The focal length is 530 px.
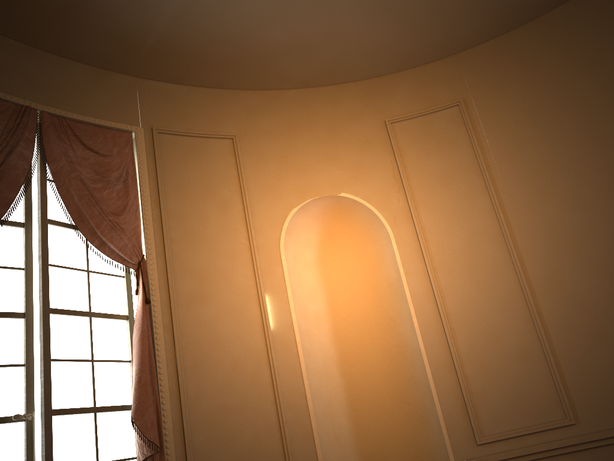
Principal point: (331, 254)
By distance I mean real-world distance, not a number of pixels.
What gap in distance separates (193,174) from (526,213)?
2686mm

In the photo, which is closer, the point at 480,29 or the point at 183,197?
the point at 183,197

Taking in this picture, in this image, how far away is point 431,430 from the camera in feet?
13.3

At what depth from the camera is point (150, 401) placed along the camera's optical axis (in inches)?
130

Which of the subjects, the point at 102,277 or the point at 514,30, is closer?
the point at 102,277

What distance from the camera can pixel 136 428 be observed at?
3.30 metres

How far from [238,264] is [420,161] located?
5.96 ft

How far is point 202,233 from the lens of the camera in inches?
159

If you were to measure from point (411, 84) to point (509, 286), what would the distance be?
2.06 meters

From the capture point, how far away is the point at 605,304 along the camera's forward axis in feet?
12.9

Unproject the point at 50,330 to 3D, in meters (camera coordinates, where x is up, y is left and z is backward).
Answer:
(-0.46, 1.72, -3.25)

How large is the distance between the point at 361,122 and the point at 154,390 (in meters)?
2.86

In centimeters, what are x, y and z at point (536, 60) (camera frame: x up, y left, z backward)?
(167, -176, -458)

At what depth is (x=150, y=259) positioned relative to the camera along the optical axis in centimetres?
376

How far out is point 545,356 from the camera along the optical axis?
3942mm

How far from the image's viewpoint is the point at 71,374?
3.28 metres

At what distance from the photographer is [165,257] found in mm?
3833

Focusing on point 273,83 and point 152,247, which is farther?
point 273,83

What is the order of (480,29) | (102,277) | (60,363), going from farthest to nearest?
(480,29)
(102,277)
(60,363)

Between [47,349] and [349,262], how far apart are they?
2490 mm

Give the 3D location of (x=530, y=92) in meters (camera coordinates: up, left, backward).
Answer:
(1.38, -1.70, -4.54)

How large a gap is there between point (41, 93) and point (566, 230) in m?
4.01

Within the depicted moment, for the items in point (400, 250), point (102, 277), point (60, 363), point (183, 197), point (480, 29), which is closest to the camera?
point (60, 363)
